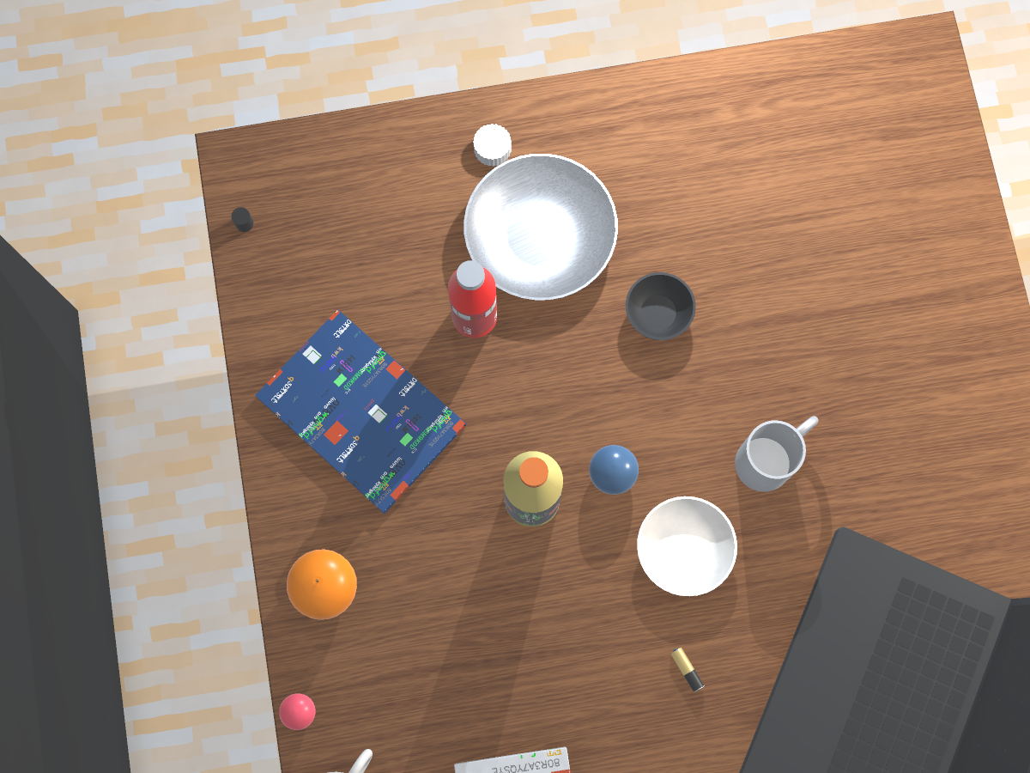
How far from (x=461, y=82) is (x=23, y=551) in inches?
42.83

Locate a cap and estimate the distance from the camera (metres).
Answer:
(492, 144), 1.842 metres

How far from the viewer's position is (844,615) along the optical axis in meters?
1.727

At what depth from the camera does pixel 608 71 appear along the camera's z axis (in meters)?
1.887

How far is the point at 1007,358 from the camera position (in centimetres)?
180.6

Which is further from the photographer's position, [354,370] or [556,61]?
[556,61]

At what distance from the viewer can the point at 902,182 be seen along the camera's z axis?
1855 millimetres

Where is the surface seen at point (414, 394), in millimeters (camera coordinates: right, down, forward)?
(-118, 10, 1781)

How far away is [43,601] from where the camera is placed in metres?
2.018

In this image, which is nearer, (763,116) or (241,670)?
(763,116)

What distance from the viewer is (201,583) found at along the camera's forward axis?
238.4cm

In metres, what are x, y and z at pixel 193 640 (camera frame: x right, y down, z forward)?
(-0.498, 0.393, 2.364)

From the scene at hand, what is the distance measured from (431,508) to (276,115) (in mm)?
1036

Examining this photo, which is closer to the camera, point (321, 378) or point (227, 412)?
point (321, 378)

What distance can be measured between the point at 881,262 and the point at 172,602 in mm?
1217

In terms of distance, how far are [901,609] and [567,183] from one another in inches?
24.89

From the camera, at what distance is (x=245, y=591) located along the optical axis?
2381 mm

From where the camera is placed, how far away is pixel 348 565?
1.704m

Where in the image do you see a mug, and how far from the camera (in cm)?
(772, 454), 177.6 cm
